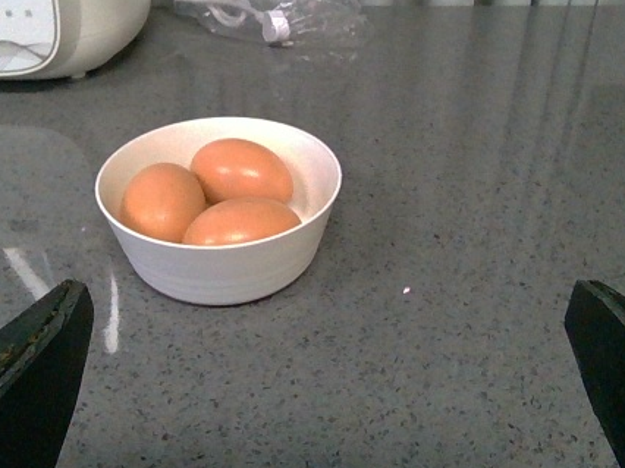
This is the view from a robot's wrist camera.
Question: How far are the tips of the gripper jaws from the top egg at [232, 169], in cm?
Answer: Roughly 20.3 centimeters.

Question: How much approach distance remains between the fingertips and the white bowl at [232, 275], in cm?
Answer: Roughly 11.7 centimeters.

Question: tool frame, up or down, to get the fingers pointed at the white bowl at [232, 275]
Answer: Shift down.

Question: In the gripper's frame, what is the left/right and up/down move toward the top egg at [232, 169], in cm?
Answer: It's 2.9 centimeters to the left and 8.2 centimeters down.

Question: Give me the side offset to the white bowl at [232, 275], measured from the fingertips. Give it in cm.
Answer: Maybe 2.5 centimeters to the left.

